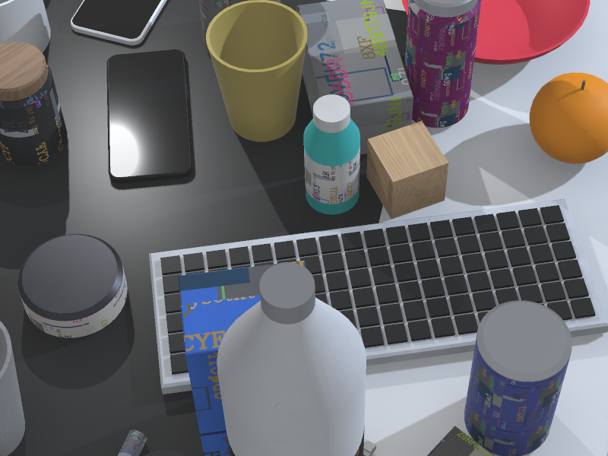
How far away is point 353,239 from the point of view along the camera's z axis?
42.33 inches

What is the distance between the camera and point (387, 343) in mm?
1018

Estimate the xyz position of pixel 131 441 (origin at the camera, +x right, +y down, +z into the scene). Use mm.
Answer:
(-130, 161, 971)

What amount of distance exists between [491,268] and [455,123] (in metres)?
0.174

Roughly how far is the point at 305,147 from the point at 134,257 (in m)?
0.173

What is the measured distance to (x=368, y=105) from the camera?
110.0 cm

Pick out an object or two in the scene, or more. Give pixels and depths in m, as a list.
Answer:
- phone (148, 117): 1.174 m

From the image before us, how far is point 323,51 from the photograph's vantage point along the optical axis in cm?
113.6

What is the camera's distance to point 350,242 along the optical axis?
42.26 inches

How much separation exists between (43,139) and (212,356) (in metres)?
0.368

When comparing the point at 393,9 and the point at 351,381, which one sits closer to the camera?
the point at 351,381

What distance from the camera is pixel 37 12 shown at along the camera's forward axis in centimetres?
120.5

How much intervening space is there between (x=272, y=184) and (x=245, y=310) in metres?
0.295

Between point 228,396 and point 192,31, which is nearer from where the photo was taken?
point 228,396

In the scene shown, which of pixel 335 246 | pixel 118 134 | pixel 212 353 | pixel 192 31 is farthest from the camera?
pixel 192 31

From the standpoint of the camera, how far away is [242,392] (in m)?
0.734

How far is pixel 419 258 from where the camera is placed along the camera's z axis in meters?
1.063

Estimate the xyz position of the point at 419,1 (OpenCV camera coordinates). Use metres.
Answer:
(0.095, -0.186, 1.055)
